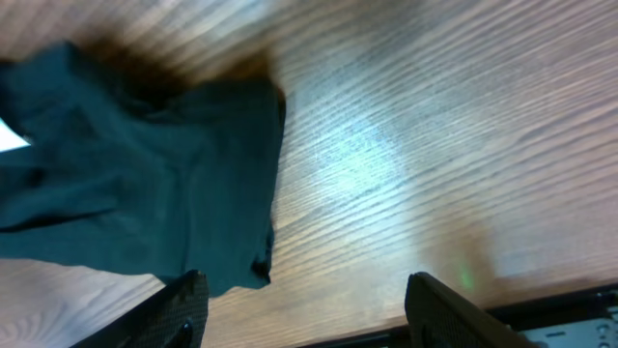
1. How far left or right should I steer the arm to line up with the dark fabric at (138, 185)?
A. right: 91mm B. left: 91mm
B. left: 91mm
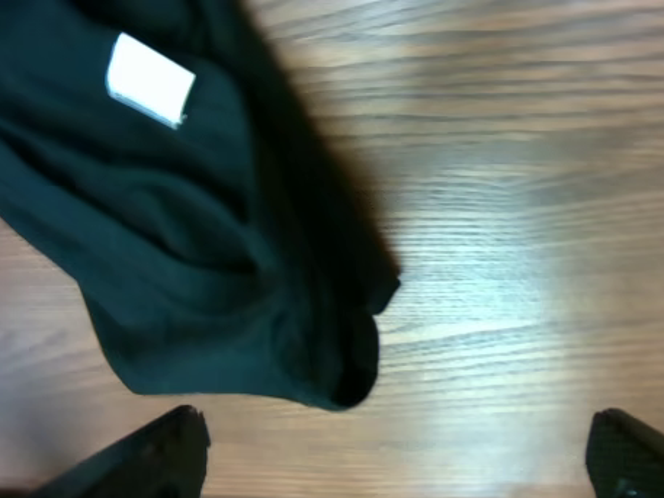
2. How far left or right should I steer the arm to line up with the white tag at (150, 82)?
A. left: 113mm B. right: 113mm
A. left: 113mm
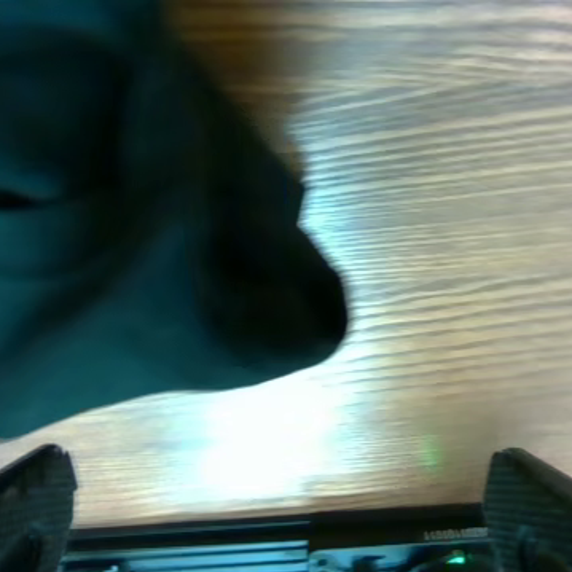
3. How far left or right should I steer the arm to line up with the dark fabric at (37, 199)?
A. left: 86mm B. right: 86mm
A. left: 86mm
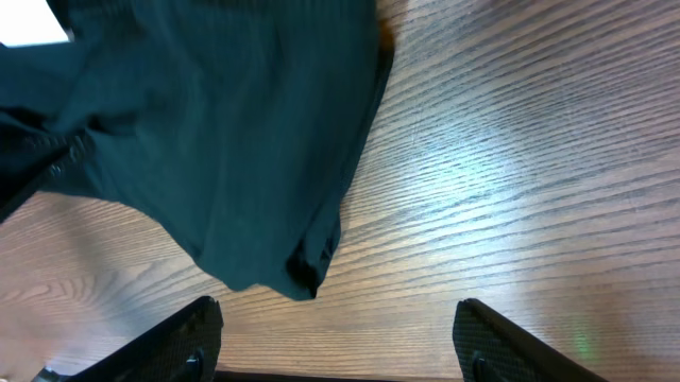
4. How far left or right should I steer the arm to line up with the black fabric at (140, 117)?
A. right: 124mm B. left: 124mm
B. left: 124mm
